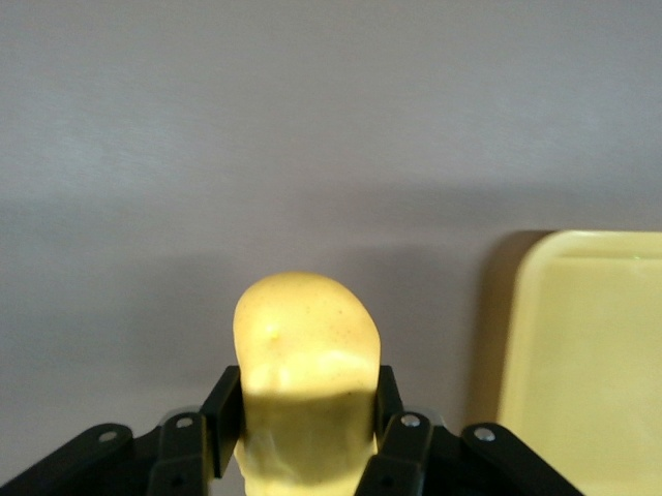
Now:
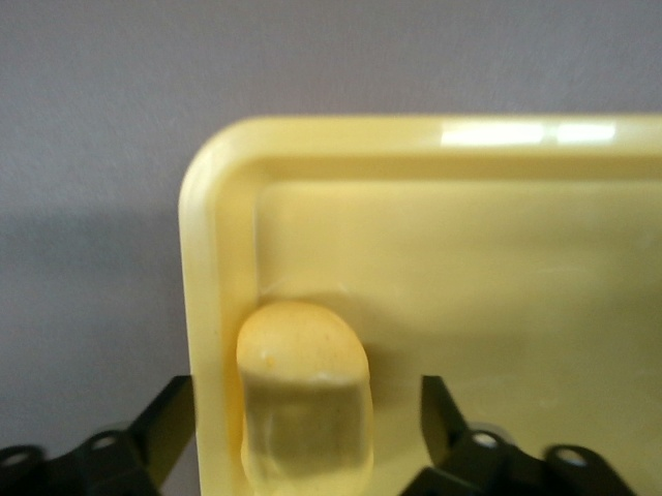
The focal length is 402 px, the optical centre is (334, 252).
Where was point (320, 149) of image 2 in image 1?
[597, 247]
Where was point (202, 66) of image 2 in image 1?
[517, 188]
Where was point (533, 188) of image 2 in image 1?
out of view
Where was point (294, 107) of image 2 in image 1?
[569, 216]
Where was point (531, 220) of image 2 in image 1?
out of view
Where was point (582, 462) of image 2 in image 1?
on the gripper
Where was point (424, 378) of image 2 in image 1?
on the gripper
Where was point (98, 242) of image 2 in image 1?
[429, 297]
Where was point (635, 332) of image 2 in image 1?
out of view
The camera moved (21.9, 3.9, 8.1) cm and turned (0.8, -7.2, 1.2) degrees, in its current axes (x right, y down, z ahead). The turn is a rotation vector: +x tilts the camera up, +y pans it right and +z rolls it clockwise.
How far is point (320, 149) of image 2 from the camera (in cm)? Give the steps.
In image 1: (597, 247)
Lens distortion: small
With the camera's turn undone = (597, 247) rotated by (-0.8, 7.2, -1.2) degrees = (676, 246)
Parallax in x = 676 − 320 = 356 px
Pixels from centre = 676 − 334 = 342 px
Depth = (focal length × move right − pixels from centre × move ahead) ÷ parallax = (402 × 21.9 − 342 × 8.1) ÷ 356 = (8803.8 − 2770.2) ÷ 356 = 6033.6 ÷ 356 = 16.9 cm
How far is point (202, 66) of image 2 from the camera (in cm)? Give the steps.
In image 1: (517, 188)
Lens distortion: small
With the camera's turn undone = (517, 188) rotated by (-0.8, 7.2, -1.2) degrees = (580, 185)
Parallax in x = 580 − 202 = 378 px
Pixels from centre = 580 − 334 = 246 px
Depth = (focal length × move right − pixels from centre × move ahead) ÷ parallax = (402 × 21.9 − 246 × 8.1) ÷ 378 = (8803.8 − 1992.6) ÷ 378 = 6811.2 ÷ 378 = 18.0 cm
